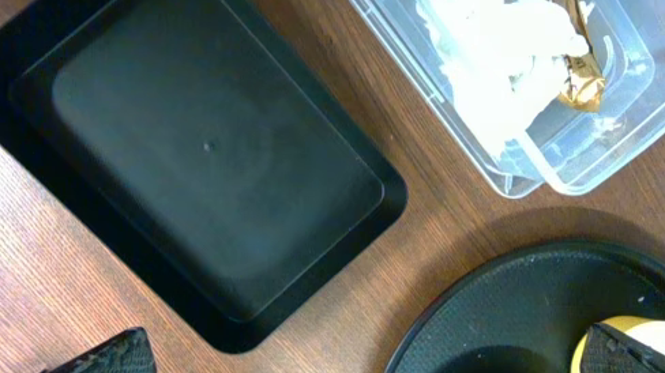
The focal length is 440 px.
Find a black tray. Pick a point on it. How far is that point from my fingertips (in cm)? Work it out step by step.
Where the fingertips would meet: at (367, 351), depth ≈ 9.5 cm
Black tray: at (139, 86), depth ≈ 33.3 cm
Forward = object depth - fingertip depth = 33.3 - 9.5 = 23.8 cm
Right of the fingertips ≈ -17.5 cm
Down from the fingertips ≈ -11.6 cm
Distance = √(forward² + right² + down²) = √(23.8² + (-17.5)² + (-11.6)²) = 31.7 cm
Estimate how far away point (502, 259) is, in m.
0.386
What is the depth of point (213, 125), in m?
0.345
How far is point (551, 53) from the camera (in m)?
0.350
